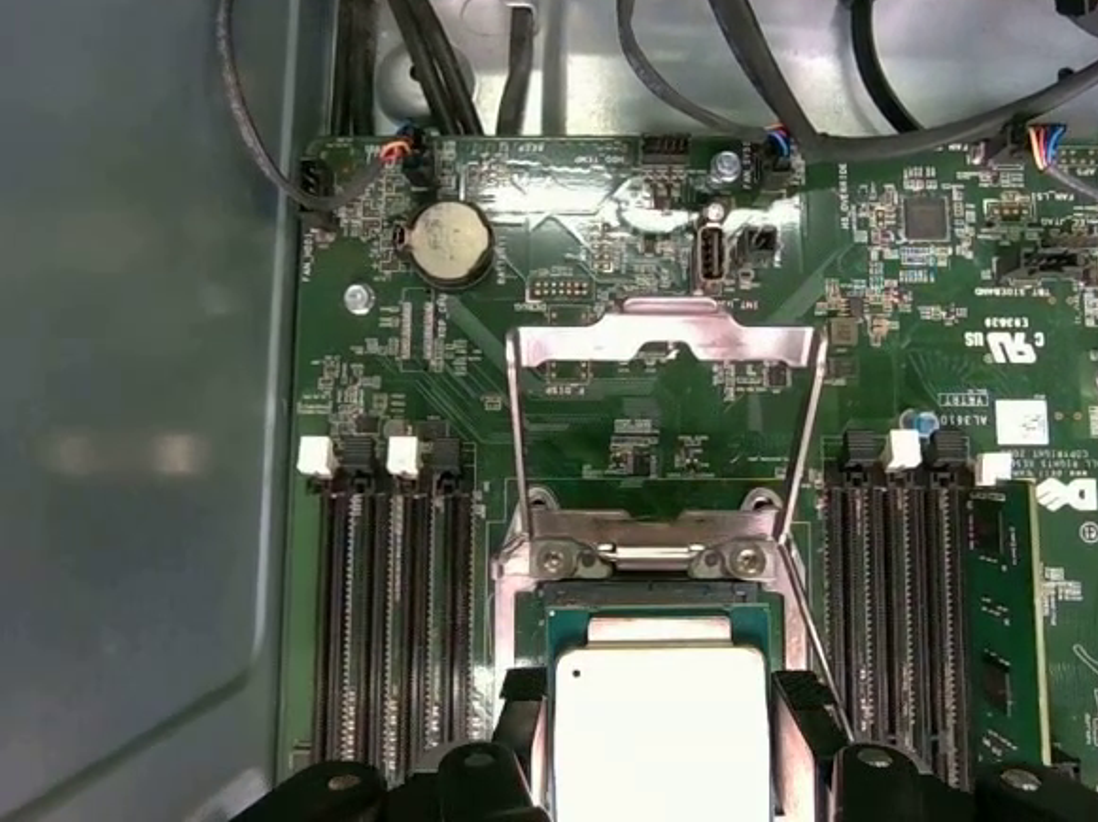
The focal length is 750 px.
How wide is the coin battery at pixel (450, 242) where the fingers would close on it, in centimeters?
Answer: Roughly 2.1 cm
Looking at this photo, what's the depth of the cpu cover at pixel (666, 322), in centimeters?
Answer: Roughly 13.9 cm
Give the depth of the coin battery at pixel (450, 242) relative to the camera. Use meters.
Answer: Roughly 0.186 m
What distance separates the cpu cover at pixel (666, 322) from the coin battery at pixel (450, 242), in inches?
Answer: Roughly 2.9 in
